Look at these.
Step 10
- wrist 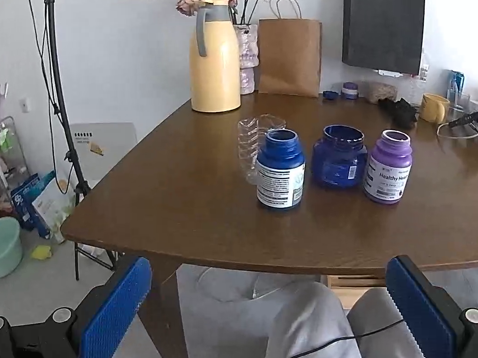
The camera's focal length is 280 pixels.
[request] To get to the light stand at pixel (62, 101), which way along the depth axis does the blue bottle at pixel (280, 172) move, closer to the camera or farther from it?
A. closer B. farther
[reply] B. farther
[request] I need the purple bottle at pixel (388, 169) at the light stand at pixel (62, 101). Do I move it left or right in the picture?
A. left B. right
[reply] A. left
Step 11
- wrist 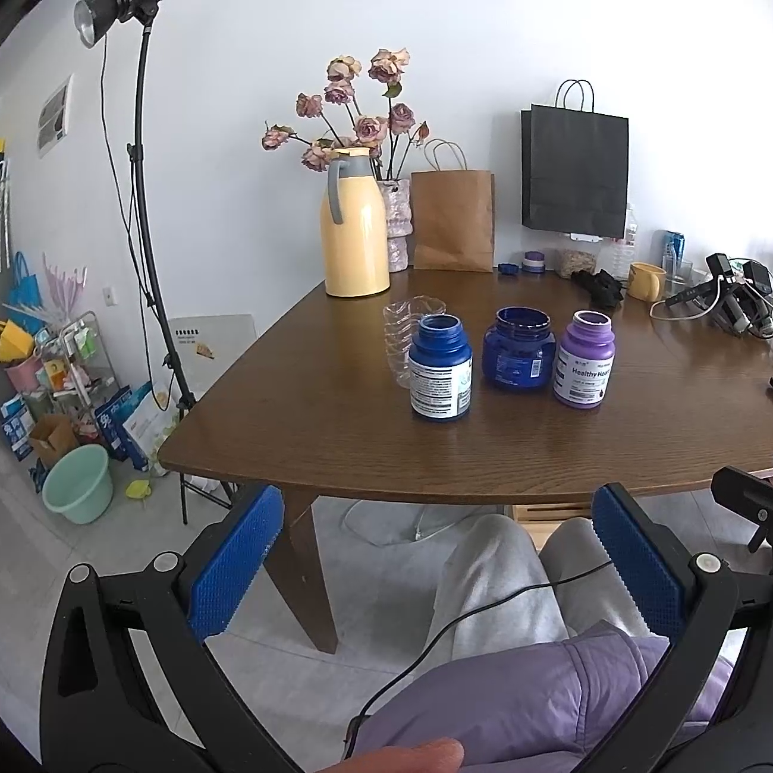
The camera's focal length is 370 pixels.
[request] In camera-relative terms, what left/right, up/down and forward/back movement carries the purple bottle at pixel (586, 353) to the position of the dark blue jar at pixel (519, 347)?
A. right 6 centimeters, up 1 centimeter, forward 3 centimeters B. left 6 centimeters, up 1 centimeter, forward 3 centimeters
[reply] B. left 6 centimeters, up 1 centimeter, forward 3 centimeters
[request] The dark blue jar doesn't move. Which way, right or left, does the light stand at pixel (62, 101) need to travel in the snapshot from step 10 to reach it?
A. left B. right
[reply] B. right
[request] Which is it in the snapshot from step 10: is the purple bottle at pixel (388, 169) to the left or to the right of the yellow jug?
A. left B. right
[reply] B. right
